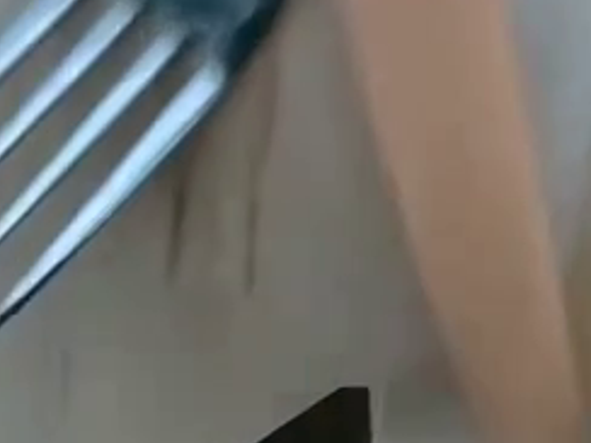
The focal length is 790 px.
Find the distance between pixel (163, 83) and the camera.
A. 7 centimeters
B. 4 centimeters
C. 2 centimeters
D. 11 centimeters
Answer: D.
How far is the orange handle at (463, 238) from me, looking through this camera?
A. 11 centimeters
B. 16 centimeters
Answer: A.
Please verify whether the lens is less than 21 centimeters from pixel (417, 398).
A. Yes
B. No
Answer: A.
